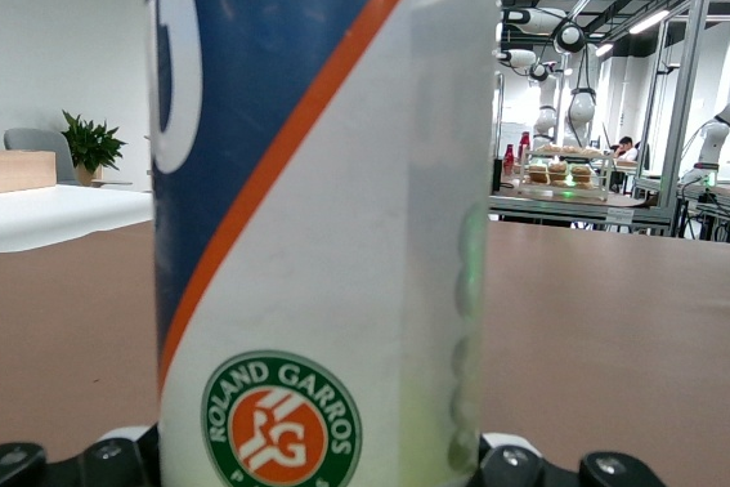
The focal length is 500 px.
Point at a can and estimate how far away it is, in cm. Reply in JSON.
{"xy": [321, 41], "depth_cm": 7.7}
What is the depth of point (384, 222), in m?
0.083
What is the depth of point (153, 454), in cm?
11.0
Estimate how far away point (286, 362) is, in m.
0.085
